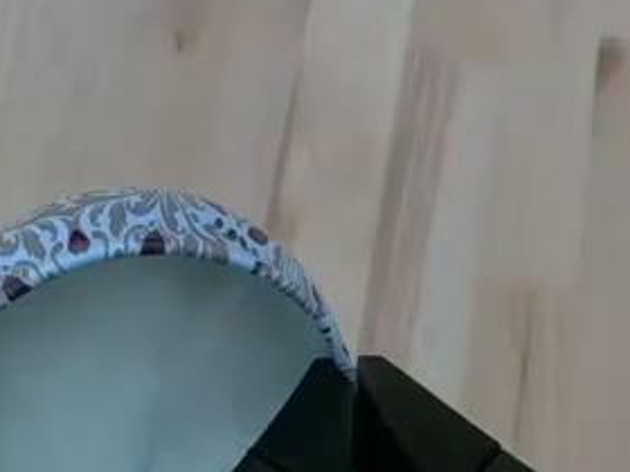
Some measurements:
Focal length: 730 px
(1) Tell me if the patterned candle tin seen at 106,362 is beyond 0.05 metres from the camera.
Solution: yep
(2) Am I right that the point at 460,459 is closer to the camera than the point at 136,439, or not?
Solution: yep
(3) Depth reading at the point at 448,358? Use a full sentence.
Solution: The distance from the camera to the point at 448,358 is 0.305 metres.
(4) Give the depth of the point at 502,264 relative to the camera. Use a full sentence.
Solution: The camera is separated from the point at 502,264 by 0.322 metres.
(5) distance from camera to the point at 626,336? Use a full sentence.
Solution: The camera is separated from the point at 626,336 by 0.323 metres.
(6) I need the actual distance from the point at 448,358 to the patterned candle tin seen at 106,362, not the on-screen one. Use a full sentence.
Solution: Measured point to point, the point at 448,358 and the patterned candle tin seen at 106,362 are 0.227 metres apart.
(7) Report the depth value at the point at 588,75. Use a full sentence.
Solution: From the lens, the point at 588,75 is about 0.358 metres away.
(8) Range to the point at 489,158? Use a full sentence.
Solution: From the viewpoint of this photo, the point at 489,158 is 0.335 metres away.
